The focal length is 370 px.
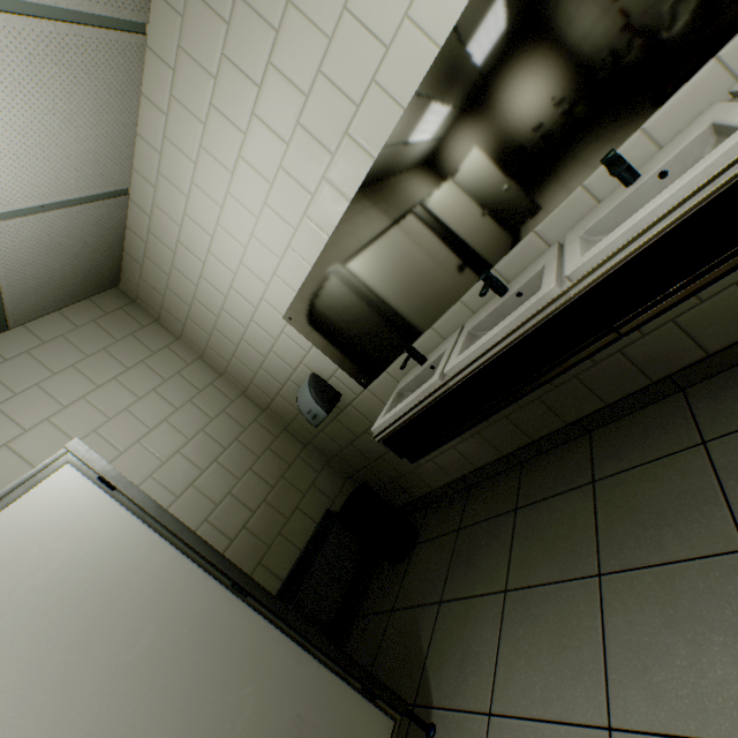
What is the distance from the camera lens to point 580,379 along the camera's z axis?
2.04 metres

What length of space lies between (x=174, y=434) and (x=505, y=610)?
2508 millimetres

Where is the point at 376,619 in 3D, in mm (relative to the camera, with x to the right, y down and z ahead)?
(52, 1756, 2584)

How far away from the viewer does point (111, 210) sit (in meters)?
2.60

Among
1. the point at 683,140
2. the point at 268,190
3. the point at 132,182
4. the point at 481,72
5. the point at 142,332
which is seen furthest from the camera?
the point at 142,332

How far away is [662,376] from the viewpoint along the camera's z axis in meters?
1.86

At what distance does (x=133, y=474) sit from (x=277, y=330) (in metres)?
1.42

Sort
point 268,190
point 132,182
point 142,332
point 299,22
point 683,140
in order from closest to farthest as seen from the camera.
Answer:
1. point 683,140
2. point 299,22
3. point 268,190
4. point 132,182
5. point 142,332

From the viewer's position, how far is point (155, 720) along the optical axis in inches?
47.3

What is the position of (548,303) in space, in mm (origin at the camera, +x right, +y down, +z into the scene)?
(645, -234, 1327)

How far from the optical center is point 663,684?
1.11 meters

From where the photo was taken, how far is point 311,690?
1.46 metres

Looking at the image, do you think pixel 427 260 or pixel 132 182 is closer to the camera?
pixel 427 260

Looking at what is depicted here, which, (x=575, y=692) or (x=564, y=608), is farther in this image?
(x=564, y=608)

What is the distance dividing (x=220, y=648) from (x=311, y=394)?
1610 millimetres

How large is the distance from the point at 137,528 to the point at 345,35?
2249mm

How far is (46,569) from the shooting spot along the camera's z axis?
1.25 meters

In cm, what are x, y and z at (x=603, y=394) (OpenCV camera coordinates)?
(129, 14, 203)

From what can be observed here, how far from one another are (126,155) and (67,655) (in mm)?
2665

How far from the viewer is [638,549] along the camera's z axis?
1459 mm

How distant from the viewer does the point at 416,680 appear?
1899 millimetres

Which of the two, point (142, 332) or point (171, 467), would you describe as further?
point (142, 332)

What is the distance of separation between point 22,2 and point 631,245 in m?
2.51
